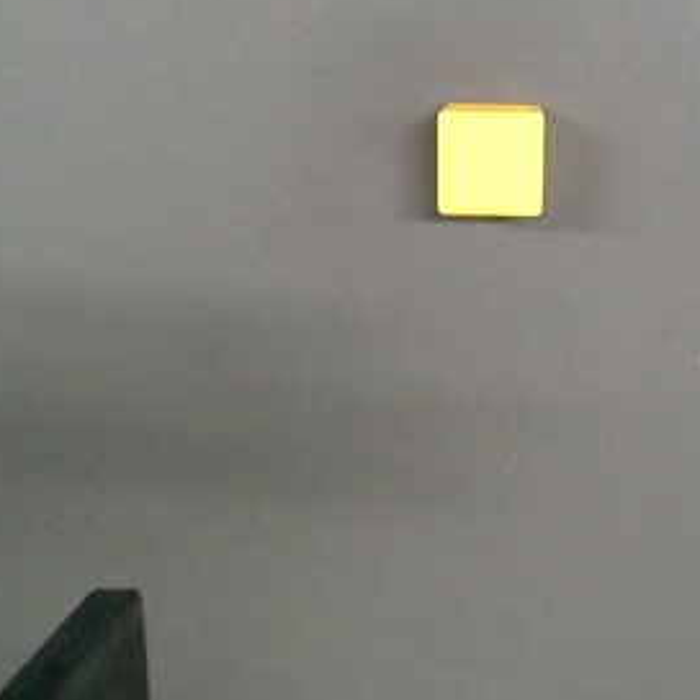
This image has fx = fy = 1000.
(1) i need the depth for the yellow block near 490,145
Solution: That's 472 millimetres.
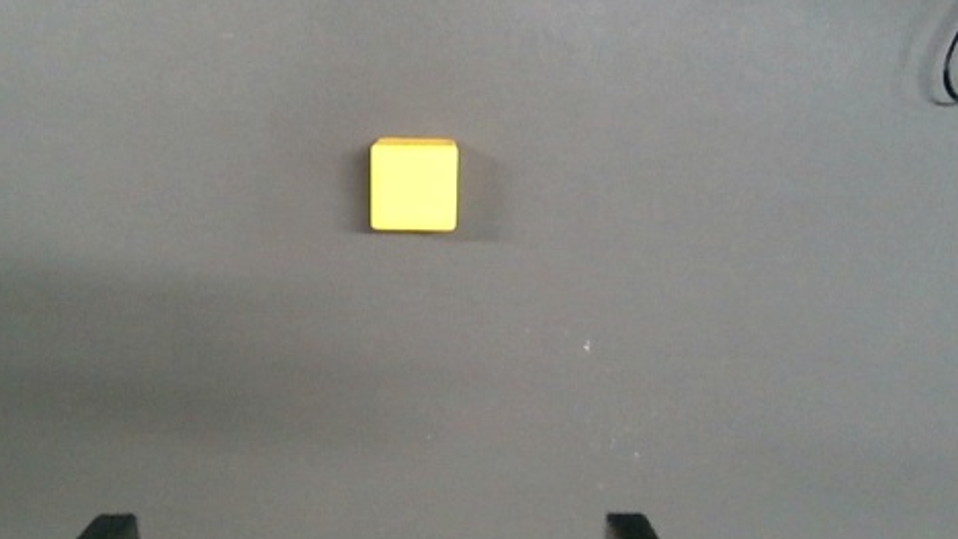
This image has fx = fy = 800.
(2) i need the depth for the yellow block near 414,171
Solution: That's 460 millimetres.
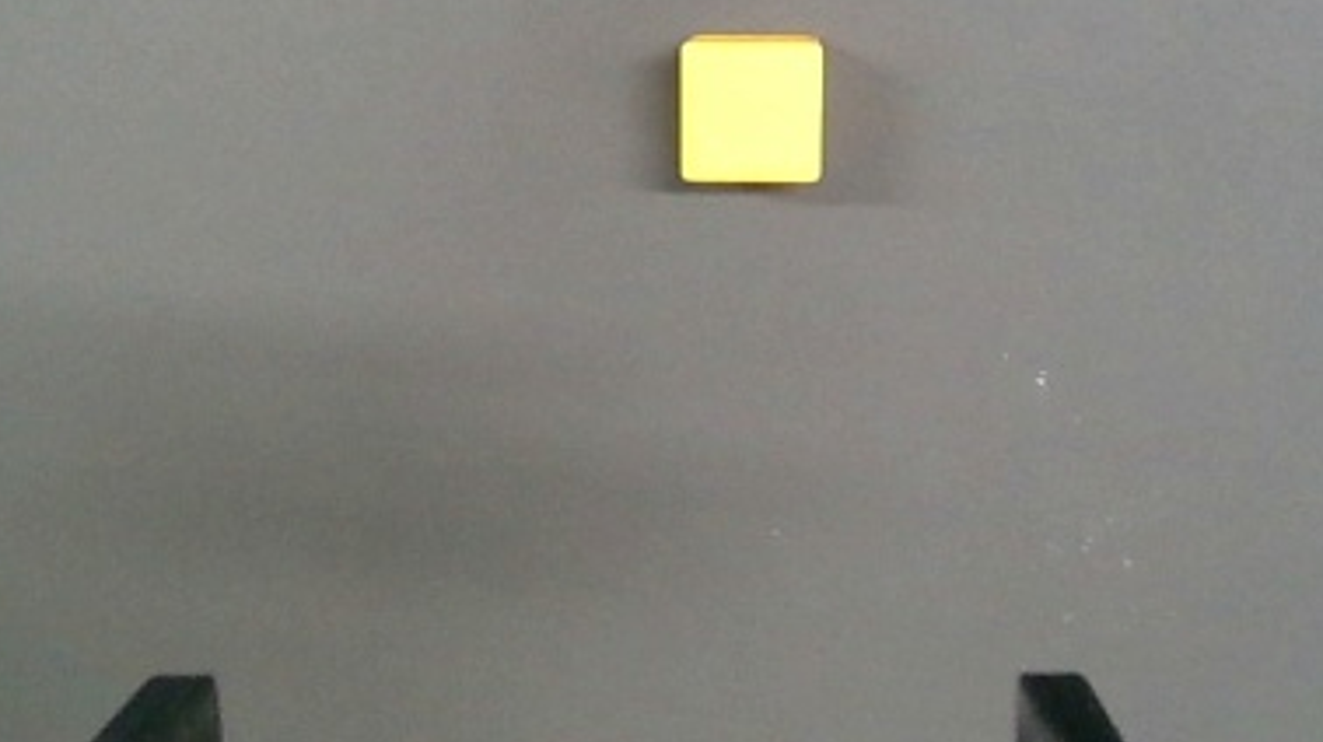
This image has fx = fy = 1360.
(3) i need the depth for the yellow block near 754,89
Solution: That's 480 millimetres.
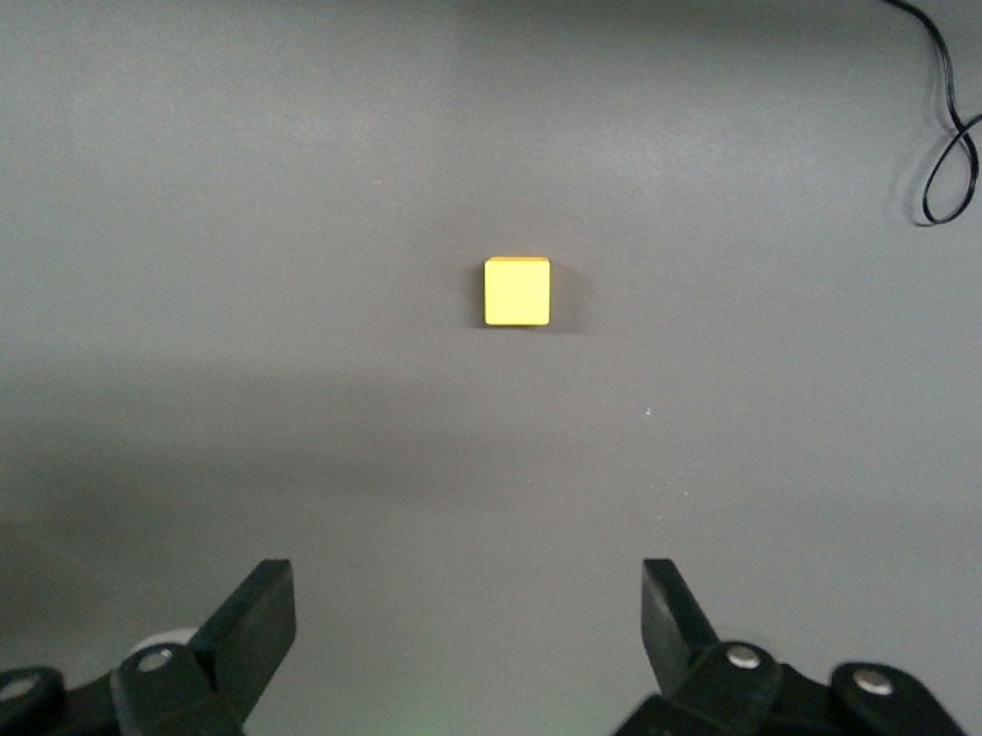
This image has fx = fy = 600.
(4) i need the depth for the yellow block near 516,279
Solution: That's 461 millimetres.
